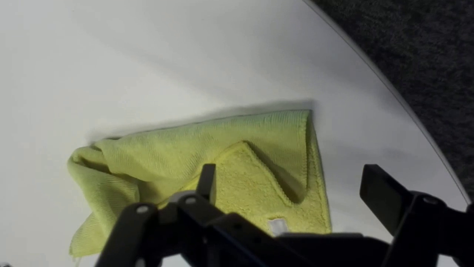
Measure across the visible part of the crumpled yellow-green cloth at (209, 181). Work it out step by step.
Real span: about 20.7 cm
Edge pixels: (83, 194), (322, 170)
Span in pixels = sqrt((322 - 83)^2 + (194 - 170)^2) = 240 px
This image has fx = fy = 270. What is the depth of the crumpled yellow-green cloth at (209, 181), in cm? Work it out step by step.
Depth = focal length * real span / span in pixels = 270 * 20.7 / 240 = 23.3 cm
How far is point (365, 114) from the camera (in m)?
0.192
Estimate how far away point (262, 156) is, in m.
0.223
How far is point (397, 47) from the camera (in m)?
0.760
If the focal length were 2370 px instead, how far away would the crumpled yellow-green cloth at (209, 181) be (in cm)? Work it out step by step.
Depth = focal length * real span / span in pixels = 2370 * 20.7 / 240 = 204.4 cm
